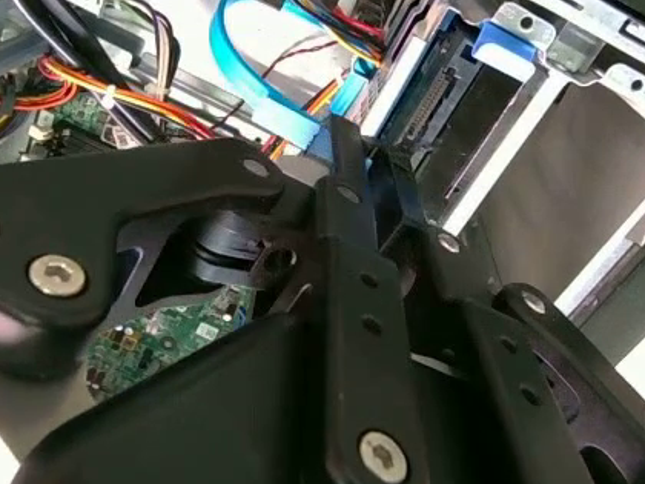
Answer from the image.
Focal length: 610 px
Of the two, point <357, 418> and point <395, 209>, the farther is point <395, 209>.
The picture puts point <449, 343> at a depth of 0.102 m.
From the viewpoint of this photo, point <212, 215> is 0.103 m away.
